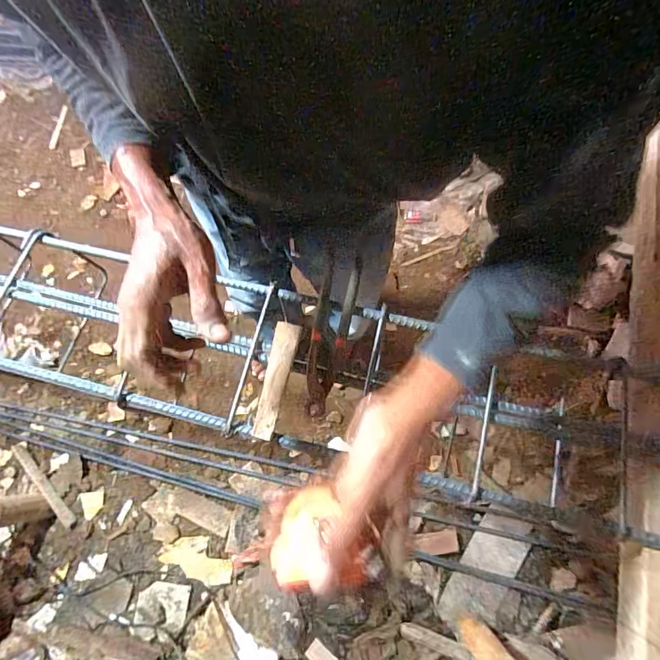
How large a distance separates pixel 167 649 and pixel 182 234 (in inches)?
49.58

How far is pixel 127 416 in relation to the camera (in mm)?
1273

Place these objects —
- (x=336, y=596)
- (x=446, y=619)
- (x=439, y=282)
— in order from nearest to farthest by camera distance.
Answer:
(x=336, y=596), (x=446, y=619), (x=439, y=282)

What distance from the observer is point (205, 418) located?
519 millimetres

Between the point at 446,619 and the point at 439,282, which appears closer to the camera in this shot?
the point at 446,619

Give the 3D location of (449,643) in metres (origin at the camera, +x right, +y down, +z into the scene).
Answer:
(0.314, 0.825, 1.084)

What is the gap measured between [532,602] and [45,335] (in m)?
1.676

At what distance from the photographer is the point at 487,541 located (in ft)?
4.121

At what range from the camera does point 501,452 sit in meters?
1.309

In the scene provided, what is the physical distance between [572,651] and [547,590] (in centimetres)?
13.9

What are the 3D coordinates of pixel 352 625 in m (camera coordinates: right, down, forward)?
(0.057, 0.743, 1.038)

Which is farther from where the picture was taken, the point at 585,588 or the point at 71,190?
the point at 71,190

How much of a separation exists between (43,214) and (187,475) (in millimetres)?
1055

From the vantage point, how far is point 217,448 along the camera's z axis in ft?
4.087

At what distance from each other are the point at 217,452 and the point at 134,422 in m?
0.272

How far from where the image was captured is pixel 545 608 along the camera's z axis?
1157 millimetres

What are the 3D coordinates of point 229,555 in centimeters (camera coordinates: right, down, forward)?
(-29.3, 65.6, 119.7)

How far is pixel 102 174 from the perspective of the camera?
1.486 metres

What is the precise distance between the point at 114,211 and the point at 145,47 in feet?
3.774

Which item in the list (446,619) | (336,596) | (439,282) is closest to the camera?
(336,596)

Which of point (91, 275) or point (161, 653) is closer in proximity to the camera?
point (161, 653)

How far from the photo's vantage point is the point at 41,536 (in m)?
1.205

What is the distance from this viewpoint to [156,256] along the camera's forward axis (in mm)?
343
